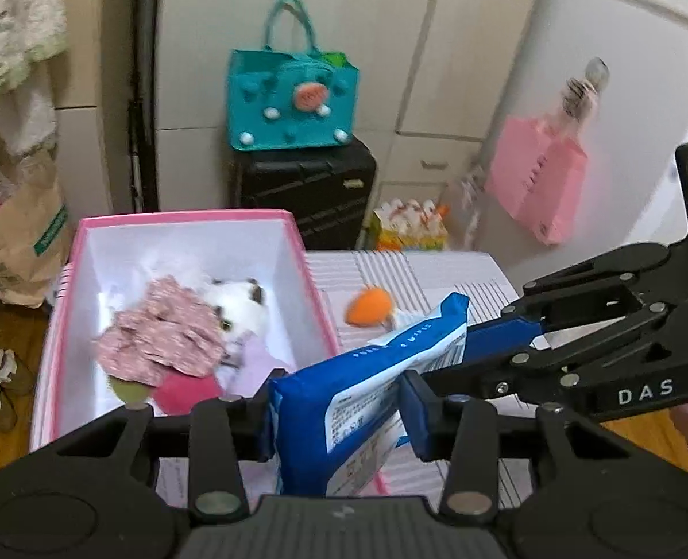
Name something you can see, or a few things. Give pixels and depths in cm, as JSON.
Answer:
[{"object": "patterned cloth", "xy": [164, 333], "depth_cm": 31.1}, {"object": "striped worktop", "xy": [457, 270], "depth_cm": 58.9}, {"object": "pink box", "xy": [176, 224], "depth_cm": 38.2}, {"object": "orange sponge", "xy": [369, 308], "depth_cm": 46.1}]

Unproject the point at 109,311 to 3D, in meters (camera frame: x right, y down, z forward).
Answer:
(-0.246, 0.034, 0.402)

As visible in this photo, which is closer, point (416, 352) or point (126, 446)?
point (126, 446)

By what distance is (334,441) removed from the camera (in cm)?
12.7

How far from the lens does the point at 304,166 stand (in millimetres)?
971

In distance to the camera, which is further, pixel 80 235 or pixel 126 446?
pixel 80 235

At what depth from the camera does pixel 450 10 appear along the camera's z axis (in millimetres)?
982

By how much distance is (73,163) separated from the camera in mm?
1072

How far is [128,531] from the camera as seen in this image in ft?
0.15

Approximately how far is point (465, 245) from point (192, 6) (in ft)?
3.67

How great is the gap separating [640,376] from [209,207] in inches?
48.67

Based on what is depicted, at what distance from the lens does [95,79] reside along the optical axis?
0.92 metres

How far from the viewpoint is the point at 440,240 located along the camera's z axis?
1425 millimetres

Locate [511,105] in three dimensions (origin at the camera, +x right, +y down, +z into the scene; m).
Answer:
(0.536, -0.556, 1.216)

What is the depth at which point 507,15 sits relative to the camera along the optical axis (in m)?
1.02

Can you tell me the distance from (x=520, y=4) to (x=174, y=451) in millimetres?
1374

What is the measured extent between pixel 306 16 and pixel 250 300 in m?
0.83

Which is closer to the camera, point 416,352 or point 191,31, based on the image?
point 416,352
